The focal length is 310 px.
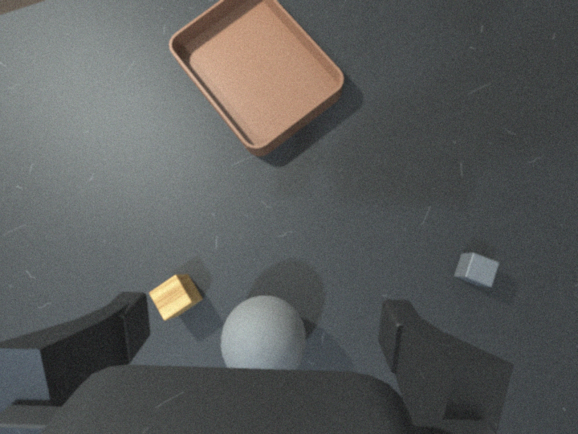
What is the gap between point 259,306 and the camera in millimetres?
196

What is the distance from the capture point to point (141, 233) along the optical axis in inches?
10.10

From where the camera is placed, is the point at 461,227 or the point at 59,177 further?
the point at 59,177

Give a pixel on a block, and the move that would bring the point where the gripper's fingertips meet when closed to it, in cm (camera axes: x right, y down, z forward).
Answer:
[477,269], offset (14.2, -0.4, 9.2)

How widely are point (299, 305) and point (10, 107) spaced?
0.318 metres

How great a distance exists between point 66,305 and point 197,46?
24.7cm

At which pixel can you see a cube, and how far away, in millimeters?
[175,296], 223 millimeters

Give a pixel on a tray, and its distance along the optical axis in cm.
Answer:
(257, 70), 27.0 cm

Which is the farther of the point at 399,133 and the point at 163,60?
the point at 163,60

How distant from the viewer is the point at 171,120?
27.1cm

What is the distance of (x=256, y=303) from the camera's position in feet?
0.655

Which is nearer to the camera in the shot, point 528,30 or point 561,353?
point 561,353

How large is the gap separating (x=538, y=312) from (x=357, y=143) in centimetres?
18.3

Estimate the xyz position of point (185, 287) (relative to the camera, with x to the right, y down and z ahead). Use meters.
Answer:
(-0.076, 0.052, 0.227)

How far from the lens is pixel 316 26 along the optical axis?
0.276m

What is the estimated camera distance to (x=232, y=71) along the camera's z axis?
27.1 cm

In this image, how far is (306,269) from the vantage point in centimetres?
24.2

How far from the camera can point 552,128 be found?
247 millimetres

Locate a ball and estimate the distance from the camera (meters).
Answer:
(263, 335), 0.183 meters

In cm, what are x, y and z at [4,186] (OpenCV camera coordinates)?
(-25.1, -2.7, 27.2)

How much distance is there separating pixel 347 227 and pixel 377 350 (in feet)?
0.309
